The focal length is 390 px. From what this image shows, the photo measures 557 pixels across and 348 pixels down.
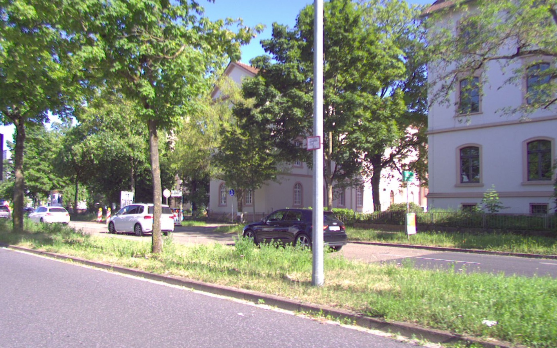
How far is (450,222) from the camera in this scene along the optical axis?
20798 mm

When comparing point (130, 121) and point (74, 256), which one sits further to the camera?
point (130, 121)

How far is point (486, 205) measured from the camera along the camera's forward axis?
23553mm

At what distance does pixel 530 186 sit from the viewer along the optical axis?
22304mm

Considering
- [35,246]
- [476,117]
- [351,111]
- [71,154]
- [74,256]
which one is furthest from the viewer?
[71,154]

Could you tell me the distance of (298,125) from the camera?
20.7 meters

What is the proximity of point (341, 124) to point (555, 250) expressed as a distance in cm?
920

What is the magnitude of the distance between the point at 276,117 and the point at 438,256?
10374 mm

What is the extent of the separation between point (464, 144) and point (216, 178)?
1932cm

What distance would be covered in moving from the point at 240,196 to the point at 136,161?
14059 millimetres

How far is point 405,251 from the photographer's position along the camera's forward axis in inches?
583

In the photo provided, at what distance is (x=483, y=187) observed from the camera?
23.8 metres

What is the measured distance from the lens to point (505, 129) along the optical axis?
23.3m

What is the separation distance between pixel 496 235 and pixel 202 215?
93.4 ft

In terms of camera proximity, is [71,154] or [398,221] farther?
[71,154]

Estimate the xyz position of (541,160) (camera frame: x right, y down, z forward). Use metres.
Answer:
(14.31, -0.67, 22.31)

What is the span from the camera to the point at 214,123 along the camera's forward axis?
29.5m

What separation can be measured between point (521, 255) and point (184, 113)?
12.0 metres

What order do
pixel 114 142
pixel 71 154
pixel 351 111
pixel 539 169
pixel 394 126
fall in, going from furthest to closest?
pixel 71 154 → pixel 114 142 → pixel 539 169 → pixel 394 126 → pixel 351 111

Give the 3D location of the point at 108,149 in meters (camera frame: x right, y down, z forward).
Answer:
(-16.01, -2.27, 36.20)

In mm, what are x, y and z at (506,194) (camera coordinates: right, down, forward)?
(12859, 1150, 22915)

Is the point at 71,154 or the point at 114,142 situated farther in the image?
the point at 71,154

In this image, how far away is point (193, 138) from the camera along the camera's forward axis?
3062cm
